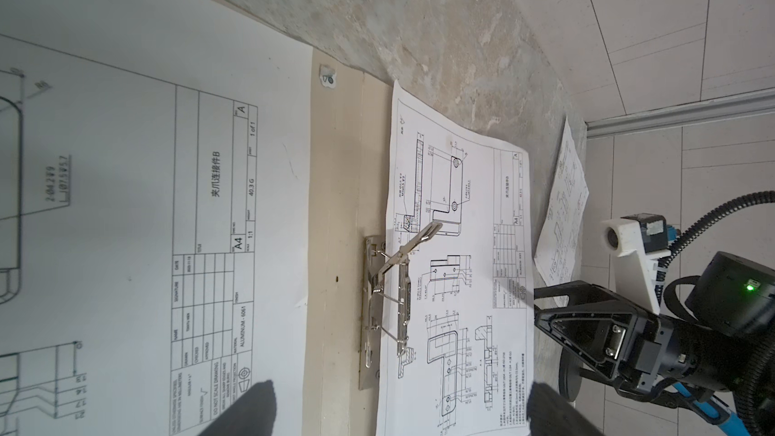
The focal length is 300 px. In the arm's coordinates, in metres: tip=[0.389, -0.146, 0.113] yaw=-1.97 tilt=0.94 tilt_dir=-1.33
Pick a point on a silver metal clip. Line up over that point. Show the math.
Silver metal clip: at (377, 266)
Going straight down, the gripper lands at: (258, 330)
Gap right in the image ≈ 0.081 m
Gap up in the image ≈ 0.027 m
Image right, in the arm's axes = (cos(yaw), sin(yaw)) = (cos(-1.97), sin(-1.97)) = (-0.389, -0.921)
Image up, in the arm's axes = (-sin(yaw), cos(yaw)) = (0.921, -0.389)
Move = gap right · image right + gap up · image up = 0.081 · (-0.389, -0.921) + 0.027 · (0.921, -0.389) = (-0.007, -0.085) m
New position = tip + move = (0.389, -0.146) + (-0.007, -0.085) = (0.382, -0.231) m
Length of the move = √((-0.007)² + (-0.085)²) = 0.085 m
Lined up to begin with (within 0.02 m)? 0.085 ≥ 0.02, so no
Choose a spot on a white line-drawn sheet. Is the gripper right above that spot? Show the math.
White line-drawn sheet: at (455, 385)
Going straight down, the gripper lands at: (258, 330)
Gap right in the image ≈ 0.194 m
Gap up in the image ≈ -0.093 m
Image right, in the arm's axes = (cos(yaw), sin(yaw)) = (cos(-1.97), sin(-1.97)) = (-0.389, -0.921)
Image up, in the arm's axes = (-sin(yaw), cos(yaw)) = (0.921, -0.389)
Move = gap right · image right + gap up · image up = 0.194 · (-0.389, -0.921) + (-0.093) · (0.921, -0.389) = (-0.161, -0.142) m
New position = tip + move = (0.389, -0.146) + (-0.161, -0.142) = (0.228, -0.288) m
Length of the move = √((-0.161)² + (-0.142)²) = 0.215 m
Lined up (within 0.02 m)? 0.215 ≥ 0.02, so no
